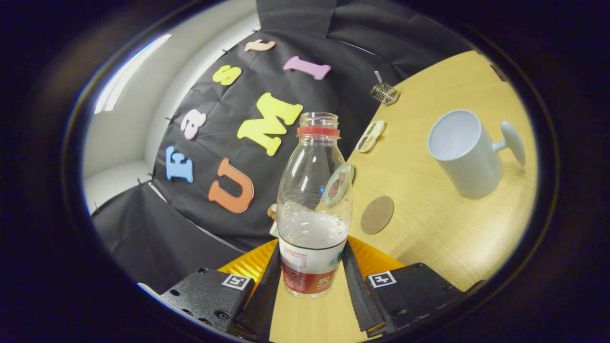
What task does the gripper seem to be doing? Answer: Grasping a plastic bottle
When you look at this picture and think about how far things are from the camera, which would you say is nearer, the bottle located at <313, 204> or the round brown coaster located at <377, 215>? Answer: bottle
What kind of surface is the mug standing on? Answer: It stands on a light wood-coloured tabletop.
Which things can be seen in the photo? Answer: A clear plastic bottle, a pale mug, a round brown coaster, a small metal holder, a small white object, colourful letters and a gripper are in view.
